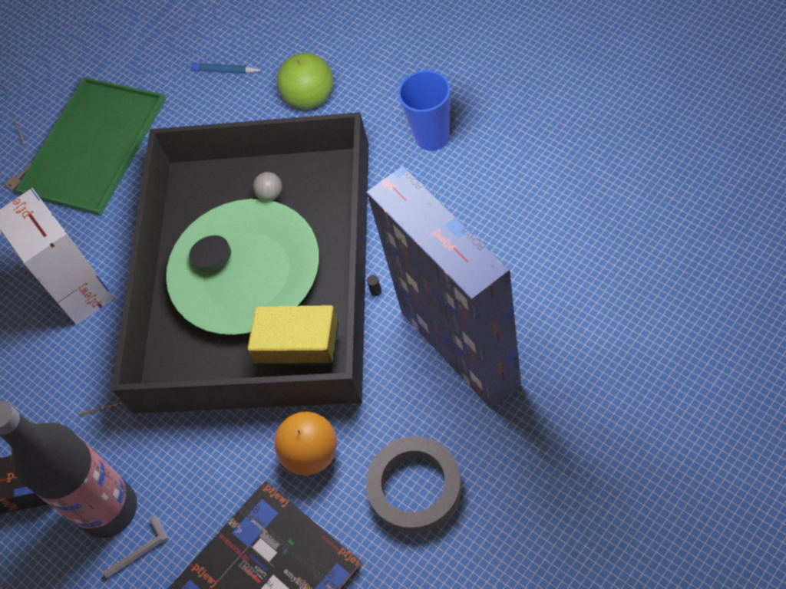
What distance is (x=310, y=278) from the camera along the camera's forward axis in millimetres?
1455

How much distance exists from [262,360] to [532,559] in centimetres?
40.7

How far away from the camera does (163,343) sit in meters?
1.465

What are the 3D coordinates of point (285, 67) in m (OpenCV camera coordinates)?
(-0.154, -0.324, 1.577)

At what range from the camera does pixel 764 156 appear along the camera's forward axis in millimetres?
1476

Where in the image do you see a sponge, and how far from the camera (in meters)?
(293, 336), 1.362 meters

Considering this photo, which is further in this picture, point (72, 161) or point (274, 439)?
point (72, 161)

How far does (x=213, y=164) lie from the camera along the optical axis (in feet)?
5.241

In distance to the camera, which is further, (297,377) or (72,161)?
(72,161)

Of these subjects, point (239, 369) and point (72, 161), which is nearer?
point (239, 369)

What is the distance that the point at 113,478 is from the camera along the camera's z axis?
4.247 feet

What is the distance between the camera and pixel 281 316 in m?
1.383

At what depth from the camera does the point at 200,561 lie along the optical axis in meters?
1.301

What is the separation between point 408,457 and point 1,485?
50.0 centimetres

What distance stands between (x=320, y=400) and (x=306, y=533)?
17.0 centimetres

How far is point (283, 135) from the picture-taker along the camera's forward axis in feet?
5.083

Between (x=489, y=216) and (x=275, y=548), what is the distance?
52.3 cm

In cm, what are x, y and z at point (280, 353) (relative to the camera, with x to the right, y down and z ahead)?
(-13.8, 7.2, 136.1)

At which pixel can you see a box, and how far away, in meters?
(448, 285), 1.154 meters
